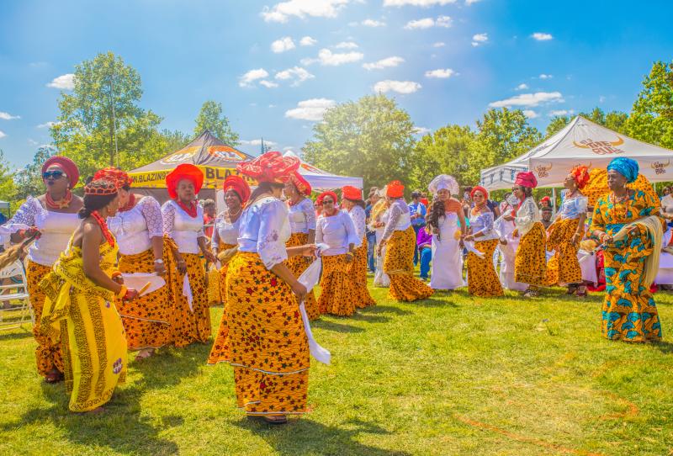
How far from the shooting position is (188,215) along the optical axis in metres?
5.96

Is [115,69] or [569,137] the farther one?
[115,69]

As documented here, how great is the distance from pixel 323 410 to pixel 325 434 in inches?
18.1

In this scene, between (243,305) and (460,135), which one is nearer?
(243,305)

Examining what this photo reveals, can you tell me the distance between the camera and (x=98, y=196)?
3867 mm

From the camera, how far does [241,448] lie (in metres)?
3.49

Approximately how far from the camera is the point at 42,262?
4852mm

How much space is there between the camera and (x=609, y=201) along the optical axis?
5785 mm

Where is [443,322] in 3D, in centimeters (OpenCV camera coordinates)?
(153, 135, 723)

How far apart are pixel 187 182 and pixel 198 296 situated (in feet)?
4.65

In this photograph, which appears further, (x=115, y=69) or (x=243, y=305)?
(x=115, y=69)

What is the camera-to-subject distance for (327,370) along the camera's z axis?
5.16 metres

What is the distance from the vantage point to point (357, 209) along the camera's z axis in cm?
960

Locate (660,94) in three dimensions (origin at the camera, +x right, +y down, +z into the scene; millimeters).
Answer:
(15827, -6507, 24656)

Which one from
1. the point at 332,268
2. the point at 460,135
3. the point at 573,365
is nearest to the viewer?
the point at 573,365

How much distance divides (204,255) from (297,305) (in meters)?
2.78

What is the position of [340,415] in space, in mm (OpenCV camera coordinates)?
(30, 1492, 4027)

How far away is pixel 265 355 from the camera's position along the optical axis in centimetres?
365

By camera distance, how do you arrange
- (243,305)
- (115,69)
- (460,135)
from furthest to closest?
1. (460,135)
2. (115,69)
3. (243,305)

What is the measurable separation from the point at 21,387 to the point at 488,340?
5081 millimetres

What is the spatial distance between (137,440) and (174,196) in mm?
2999

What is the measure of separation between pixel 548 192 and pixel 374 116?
17823mm

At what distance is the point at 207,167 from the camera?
14.8m
